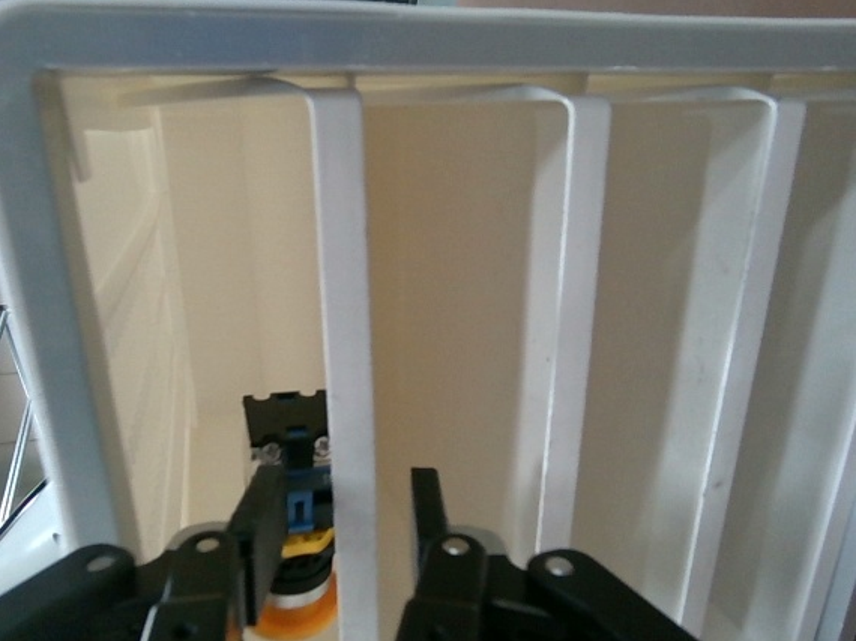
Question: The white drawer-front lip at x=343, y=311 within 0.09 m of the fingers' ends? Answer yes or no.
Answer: Yes.

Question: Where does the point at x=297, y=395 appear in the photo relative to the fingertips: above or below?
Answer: Above.

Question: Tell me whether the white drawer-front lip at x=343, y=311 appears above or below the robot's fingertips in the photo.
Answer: Above.

